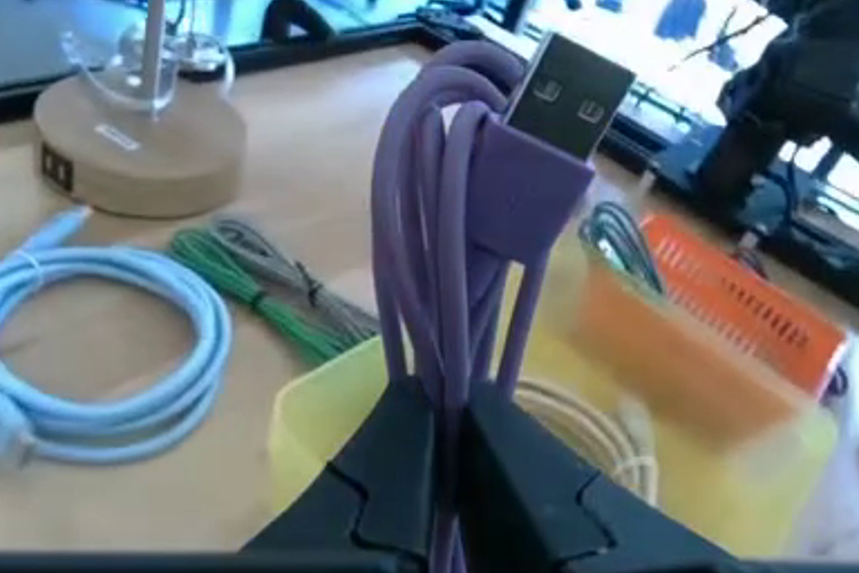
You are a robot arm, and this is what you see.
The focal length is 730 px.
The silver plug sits 4 in from the camera.
